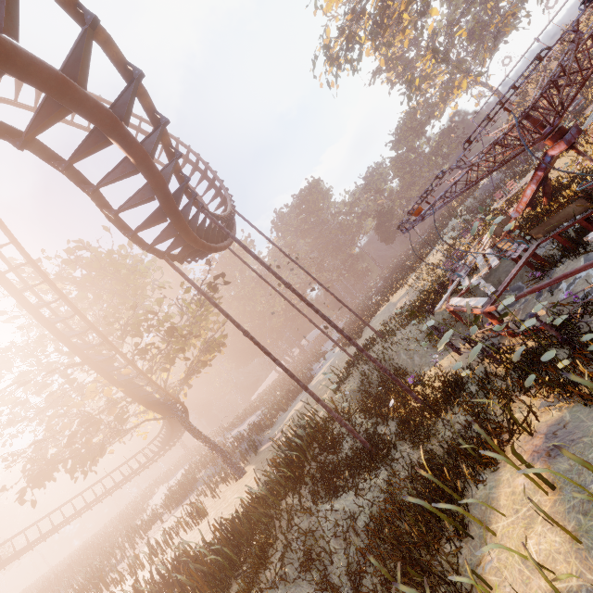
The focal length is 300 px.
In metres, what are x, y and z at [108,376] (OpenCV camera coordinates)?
(-9.81, 4.19, 15.51)

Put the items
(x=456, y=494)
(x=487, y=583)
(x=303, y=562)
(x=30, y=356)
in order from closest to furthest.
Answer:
(x=487, y=583), (x=456, y=494), (x=303, y=562), (x=30, y=356)

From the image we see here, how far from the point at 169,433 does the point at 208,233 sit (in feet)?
83.1

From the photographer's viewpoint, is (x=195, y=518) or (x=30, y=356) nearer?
(x=30, y=356)

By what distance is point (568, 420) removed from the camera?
16.3 ft

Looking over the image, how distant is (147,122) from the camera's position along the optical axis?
62.7 ft

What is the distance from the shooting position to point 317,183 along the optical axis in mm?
64938

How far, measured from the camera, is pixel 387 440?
9.00m

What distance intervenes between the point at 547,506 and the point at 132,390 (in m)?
19.1

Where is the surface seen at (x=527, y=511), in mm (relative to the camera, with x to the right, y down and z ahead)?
(3323, 3096, 4262)

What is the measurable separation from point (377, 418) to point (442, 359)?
10.4 feet

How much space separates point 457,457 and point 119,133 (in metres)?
8.82

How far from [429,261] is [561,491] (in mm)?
22189

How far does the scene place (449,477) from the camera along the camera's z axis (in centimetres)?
591

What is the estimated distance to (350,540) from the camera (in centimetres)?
656

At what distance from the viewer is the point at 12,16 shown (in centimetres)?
343

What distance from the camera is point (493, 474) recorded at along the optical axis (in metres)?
5.21

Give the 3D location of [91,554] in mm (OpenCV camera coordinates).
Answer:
(-19749, 24831, 28531)

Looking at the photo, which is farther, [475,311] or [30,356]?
[30,356]

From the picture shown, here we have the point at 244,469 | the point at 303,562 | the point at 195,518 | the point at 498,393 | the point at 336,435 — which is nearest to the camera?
the point at 498,393

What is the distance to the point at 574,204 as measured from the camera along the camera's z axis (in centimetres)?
736

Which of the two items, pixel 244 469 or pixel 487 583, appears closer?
pixel 487 583

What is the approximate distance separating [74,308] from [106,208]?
29.3 feet
